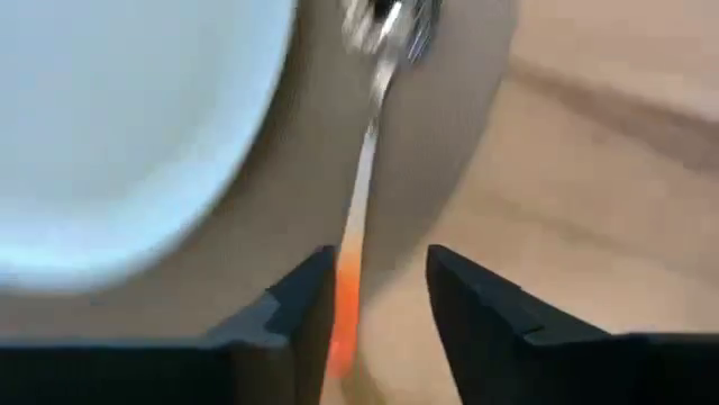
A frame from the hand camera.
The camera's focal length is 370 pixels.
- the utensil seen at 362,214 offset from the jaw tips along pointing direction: 4.0 cm.
